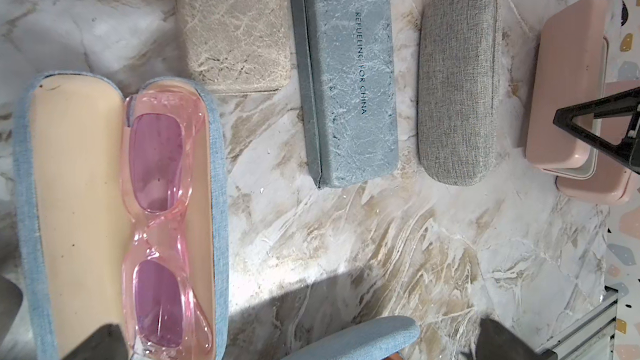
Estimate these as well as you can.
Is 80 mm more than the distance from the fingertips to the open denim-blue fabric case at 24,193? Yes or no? No.
